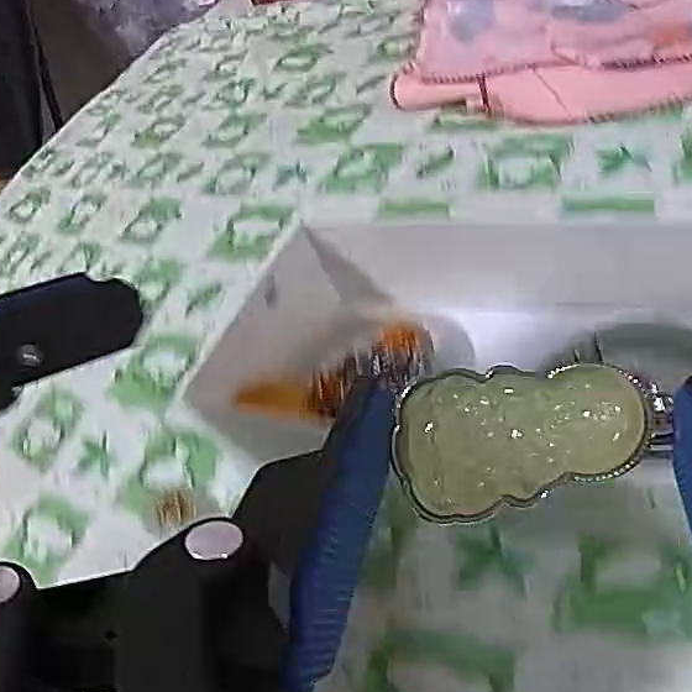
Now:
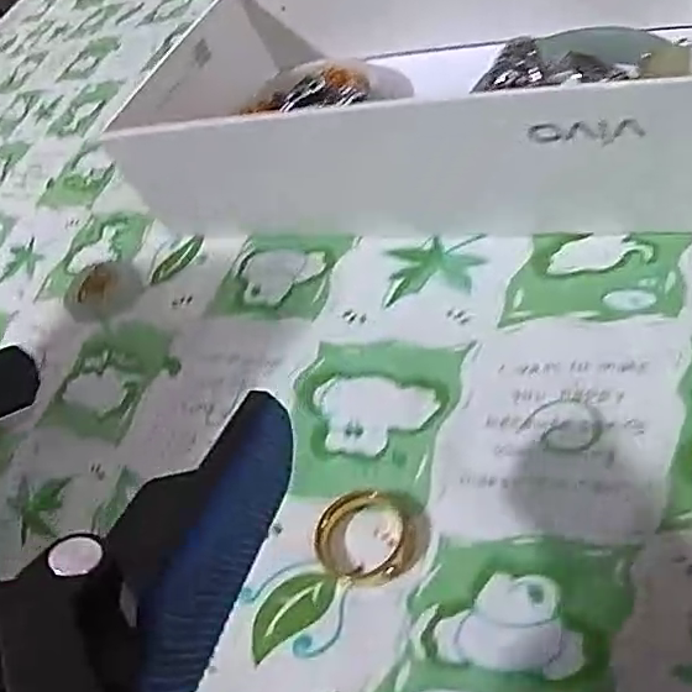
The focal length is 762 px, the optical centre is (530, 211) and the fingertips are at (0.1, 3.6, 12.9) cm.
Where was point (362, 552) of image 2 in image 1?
out of view
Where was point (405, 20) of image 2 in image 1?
[468, 282]
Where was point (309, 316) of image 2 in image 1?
[380, 589]
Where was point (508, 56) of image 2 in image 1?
[568, 352]
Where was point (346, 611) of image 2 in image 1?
out of view
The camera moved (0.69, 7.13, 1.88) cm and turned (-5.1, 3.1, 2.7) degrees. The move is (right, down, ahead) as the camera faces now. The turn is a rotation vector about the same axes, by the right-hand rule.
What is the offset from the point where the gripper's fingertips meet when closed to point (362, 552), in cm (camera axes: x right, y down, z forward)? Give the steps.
Same point in image 1: out of view, so can't triangulate
Estimated depth ≈ 14.3 cm
Right of the camera ≈ -3.5 cm
Down from the camera ≈ 7.0 cm
From the fingertips = (right, down, depth) − fingertips = (-3.5, 7.0, 14.3) − (0.1, 3.6, 12.9) = (-3.6, 3.4, 1.4) cm
Between the fingers? no
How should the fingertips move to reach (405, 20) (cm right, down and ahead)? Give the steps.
Same point in image 1: (468, 282)
Lens distortion: small
With the camera's turn undone = (468, 282) rotated by (5.1, -3.1, -2.7) degrees = (428, 218)
Parallax in y = 218 − 20 = 198 px
Pixels from centre = 218 − 211 = 7 px
Depth = (focal length × move down − pixels from centre × move ahead) / parallax = (762 × 7.13 − 7 × 1.88) / 198 = (5433.06 − 13.16) / 198 = 5419.9 / 198 = 27.4 cm
Right of the camera ≈ -4.6 cm
Down from the camera ≈ -7.1 cm
From the fingertips = (right, down, depth) − fingertips = (-4.6, -7.1, 27.4) − (0.1, 3.6, 12.9) = (-4.7, -10.7, 14.5) cm
Between the fingers? no
